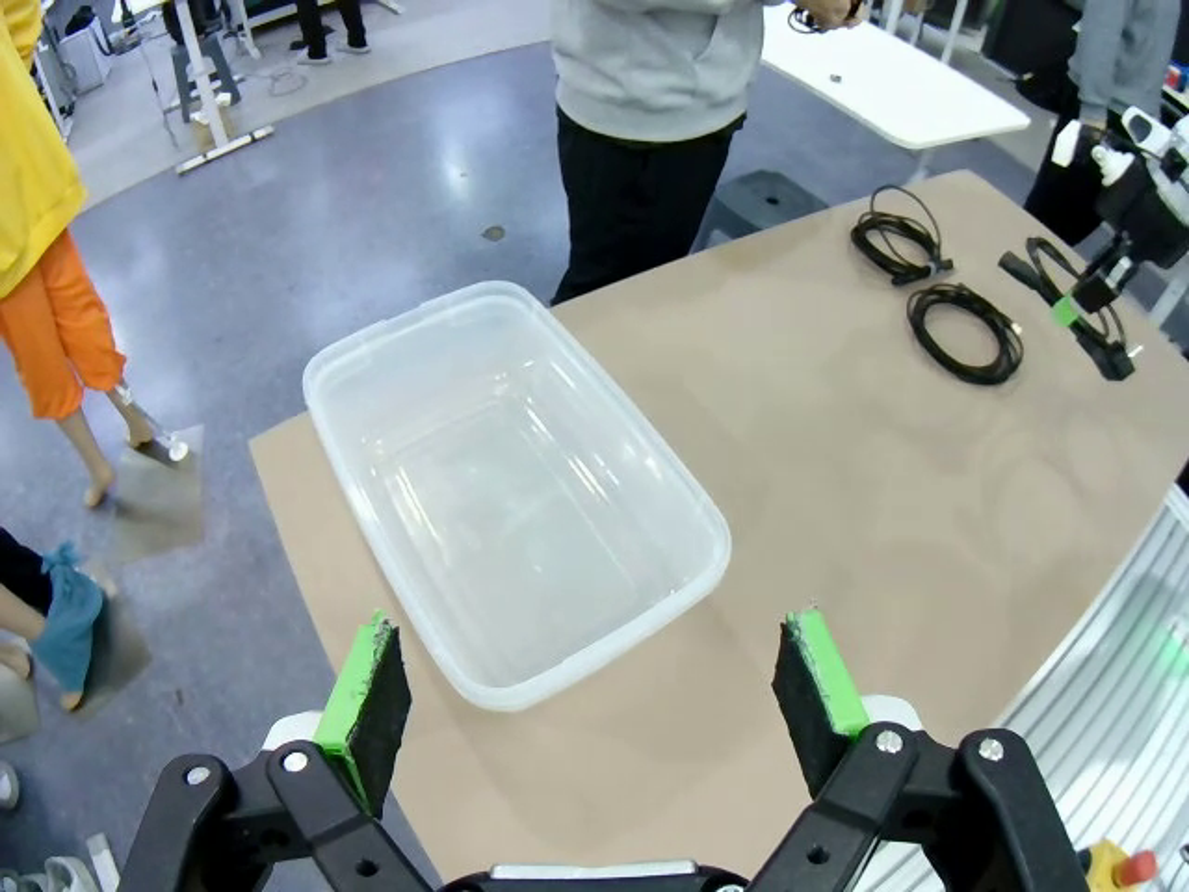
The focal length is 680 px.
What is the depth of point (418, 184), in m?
2.341
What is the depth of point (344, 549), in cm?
55.2
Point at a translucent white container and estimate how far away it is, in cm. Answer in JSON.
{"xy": [539, 530], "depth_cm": 56.4}
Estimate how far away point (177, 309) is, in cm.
198.0
